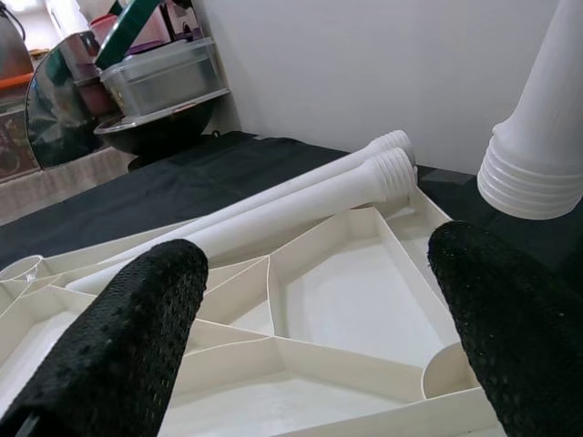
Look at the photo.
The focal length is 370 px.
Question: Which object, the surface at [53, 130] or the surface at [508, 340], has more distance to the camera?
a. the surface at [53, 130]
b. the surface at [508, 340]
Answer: a. the surface at [53, 130]

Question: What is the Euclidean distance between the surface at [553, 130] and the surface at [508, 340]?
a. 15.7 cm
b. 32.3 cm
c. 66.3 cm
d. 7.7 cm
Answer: a. 15.7 cm

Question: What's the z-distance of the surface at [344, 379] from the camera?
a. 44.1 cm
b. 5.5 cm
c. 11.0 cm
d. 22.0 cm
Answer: d. 22.0 cm

